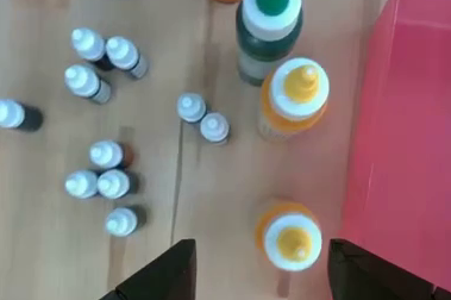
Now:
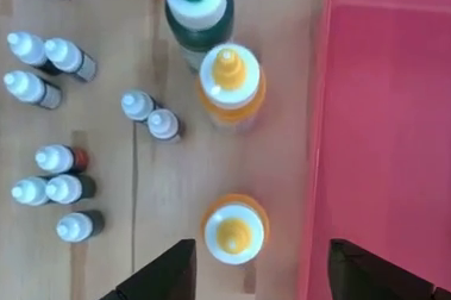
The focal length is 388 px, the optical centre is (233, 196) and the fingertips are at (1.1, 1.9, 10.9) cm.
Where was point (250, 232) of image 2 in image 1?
[310, 241]
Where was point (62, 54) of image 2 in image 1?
[123, 52]
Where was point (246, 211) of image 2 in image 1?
[306, 221]
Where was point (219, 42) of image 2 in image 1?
[285, 53]
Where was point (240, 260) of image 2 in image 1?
[300, 267]
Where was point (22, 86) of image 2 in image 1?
[80, 80]
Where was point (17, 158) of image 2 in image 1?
[63, 150]
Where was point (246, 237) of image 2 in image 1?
[308, 246]
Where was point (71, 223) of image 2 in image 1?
[120, 217]
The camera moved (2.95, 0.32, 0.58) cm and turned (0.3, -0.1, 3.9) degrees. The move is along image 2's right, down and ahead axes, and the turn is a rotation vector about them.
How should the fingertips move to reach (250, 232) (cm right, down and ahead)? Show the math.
In image 1: (310, 241)
Lens distortion: small
Corrected for the turn = (310, 241) rotated by (-0.3, 0.1, -3.9) degrees = (314, 238)
Disparity in x = 314 - 250 = 64 px
Pixels from centre = 314 - 233 = 81 px
Depth = (focal length · move right - pixels from centre · move ahead) / disparity = (388 · 2.95 - 81 · 0.58) / 64 = (1144.6 - 46.98) / 64 = 1097.62 / 64 = 17.2 cm
Right of the camera = (x - centre x) · depth / focal length = (250 - 233) · 17.2 / 388 = 0.8 cm
Down from the camera = (y - centre y) · depth / focal length = (232 - 196) · 17.2 / 388 = 1.6 cm
From the fingertips = (right, down, depth) - fingertips = (0.8, 1.6, 17.2) - (1.1, 1.9, 10.9) = (-0.3, -0.3, 6.3) cm
Between the fingers? no
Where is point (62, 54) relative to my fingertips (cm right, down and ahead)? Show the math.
In image 1: (123, 52)
Lens distortion: small
Corrected for the turn = (123, 52) rotated by (-0.3, 0.1, -3.9) degrees = (114, 62)
Disparity in x = 114 - 62 = 52 px
Pixels from centre = 114 - 233 = -119 px
Depth = (focal length · move right - pixels from centre · move ahead) / disparity = (388 · 2.95 - (-119) · 0.58) / 52 = (1144.6 - (-69.02)) / 52 = 1213.62 / 52 = 23.3 cm
Right of the camera = (x - centre x) · depth / focal length = (62 - 233) · 23.3 / 388 = -10.3 cm
Down from the camera = (y - centre y) · depth / focal length = (54 - 196) · 23.3 / 388 = -8.5 cm
From the fingertips = (right, down, depth) - fingertips = (-10.3, -8.5, 23.3) - (1.1, 1.9, 10.9) = (-11.4, -10.4, 12.4) cm
Between the fingers? no
